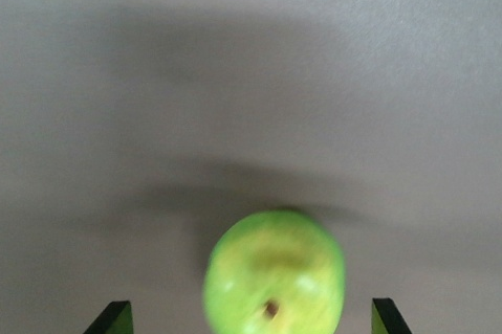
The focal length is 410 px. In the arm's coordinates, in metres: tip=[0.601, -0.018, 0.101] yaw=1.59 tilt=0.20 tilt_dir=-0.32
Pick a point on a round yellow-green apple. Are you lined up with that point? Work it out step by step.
Round yellow-green apple: pixel (275, 287)
Going straight down, the gripper lands at: (263, 248)
Error right in the image ≈ 0.007 m
Error up in the image ≈ -0.017 m
Image right, in the arm's axes = (cos(yaw), sin(yaw)) = (cos(1.59), sin(1.59)) = (-0.019, 1.000)
Image up, in the arm's axes = (-sin(yaw), cos(yaw)) = (-1.000, -0.019)
Move = error right × image right + error up × image up = 0.007 × (-0.019, 1.000) + (-0.017) × (-1.000, -0.019) = (0.017, 0.007) m
Target = tip + move = (0.601, -0.018) + (0.017, 0.007) = (0.618, -0.011) m
Distance to move = √(0.017² + 0.007²) = 0.018 m
Lined up (within 0.02 m)? 0.018 < 0.02, so yes
